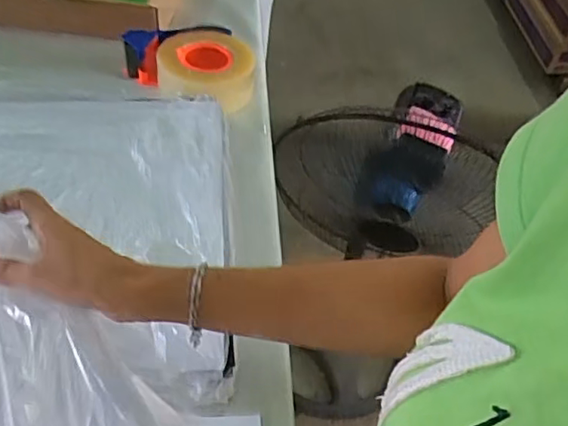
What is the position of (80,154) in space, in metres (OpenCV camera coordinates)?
(-0.237, -0.067, 0.687)

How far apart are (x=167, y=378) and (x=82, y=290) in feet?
0.455

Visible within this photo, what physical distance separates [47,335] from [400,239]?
65.4cm

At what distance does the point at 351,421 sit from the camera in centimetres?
143.2

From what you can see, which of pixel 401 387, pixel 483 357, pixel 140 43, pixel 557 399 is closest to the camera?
pixel 557 399

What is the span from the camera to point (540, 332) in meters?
0.214

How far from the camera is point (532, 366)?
0.208m

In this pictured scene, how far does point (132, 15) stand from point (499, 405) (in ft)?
2.648

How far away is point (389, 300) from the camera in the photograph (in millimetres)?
391

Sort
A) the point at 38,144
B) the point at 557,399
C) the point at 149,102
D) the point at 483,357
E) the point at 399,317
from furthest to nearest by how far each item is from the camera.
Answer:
the point at 149,102, the point at 38,144, the point at 399,317, the point at 483,357, the point at 557,399

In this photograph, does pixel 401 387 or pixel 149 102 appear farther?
pixel 149 102

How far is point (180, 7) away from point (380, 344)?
72.7 centimetres

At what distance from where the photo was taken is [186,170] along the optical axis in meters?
0.674

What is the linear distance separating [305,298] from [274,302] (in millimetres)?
21

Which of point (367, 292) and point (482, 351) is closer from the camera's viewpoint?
point (482, 351)

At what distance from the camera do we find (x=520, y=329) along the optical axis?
0.222m

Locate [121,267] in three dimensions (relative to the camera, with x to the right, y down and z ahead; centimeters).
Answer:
(-11.0, 3.7, 39.8)

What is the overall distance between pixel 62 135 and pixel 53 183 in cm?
8.0

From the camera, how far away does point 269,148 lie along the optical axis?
793mm

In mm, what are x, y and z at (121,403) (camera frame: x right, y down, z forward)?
(-106, 123, 377)

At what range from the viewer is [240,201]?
2.268 ft

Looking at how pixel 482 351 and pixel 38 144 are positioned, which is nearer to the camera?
pixel 482 351

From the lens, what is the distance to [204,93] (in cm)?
77.5
